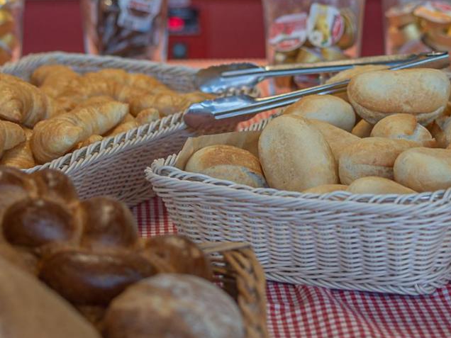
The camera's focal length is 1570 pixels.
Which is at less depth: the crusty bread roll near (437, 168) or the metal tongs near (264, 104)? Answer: the crusty bread roll
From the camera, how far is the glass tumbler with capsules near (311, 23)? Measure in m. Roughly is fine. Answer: 1.9 m
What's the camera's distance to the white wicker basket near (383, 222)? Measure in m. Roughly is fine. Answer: 1.3 m
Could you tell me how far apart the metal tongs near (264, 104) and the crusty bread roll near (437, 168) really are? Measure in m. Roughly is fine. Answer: 0.3 m
